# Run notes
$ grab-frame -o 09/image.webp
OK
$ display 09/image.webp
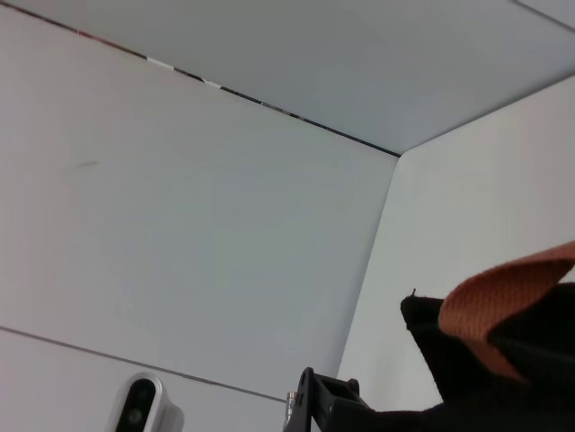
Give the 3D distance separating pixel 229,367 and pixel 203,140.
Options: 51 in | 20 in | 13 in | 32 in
13 in

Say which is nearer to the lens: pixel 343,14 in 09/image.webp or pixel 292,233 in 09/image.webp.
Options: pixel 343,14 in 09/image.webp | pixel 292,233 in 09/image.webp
pixel 343,14 in 09/image.webp

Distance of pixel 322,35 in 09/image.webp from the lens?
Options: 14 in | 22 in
22 in

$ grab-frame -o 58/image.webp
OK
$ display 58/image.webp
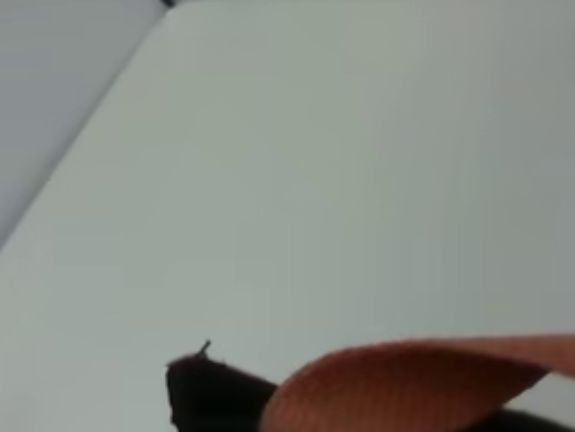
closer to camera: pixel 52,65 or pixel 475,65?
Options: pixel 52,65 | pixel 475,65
pixel 475,65

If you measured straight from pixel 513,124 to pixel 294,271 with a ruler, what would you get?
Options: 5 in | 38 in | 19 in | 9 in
5 in

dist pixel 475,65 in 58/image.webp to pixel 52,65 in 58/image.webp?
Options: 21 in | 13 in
13 in

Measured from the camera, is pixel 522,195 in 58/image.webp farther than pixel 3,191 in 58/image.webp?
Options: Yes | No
No

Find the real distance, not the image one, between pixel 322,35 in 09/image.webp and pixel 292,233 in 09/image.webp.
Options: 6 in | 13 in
13 in

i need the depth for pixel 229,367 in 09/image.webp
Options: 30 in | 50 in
30 in

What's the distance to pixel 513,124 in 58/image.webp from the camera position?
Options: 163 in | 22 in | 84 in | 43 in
22 in

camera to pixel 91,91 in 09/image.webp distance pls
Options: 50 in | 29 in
29 in

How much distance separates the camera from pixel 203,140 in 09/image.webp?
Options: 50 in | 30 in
30 in

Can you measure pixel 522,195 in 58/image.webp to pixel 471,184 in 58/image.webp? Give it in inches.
1 in

